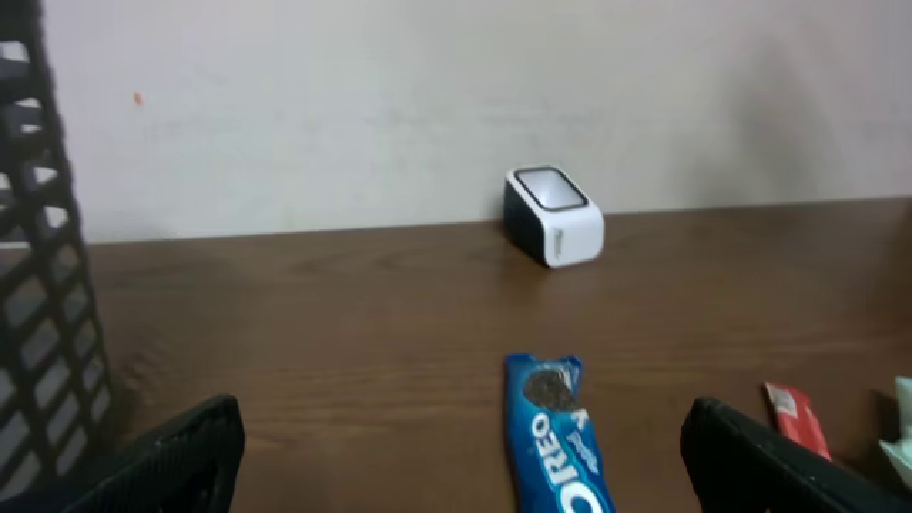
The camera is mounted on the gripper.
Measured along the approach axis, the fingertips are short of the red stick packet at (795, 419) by 18 centimeters.
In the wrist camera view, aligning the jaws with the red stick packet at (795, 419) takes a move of 25 centimeters right and 19 centimeters down.
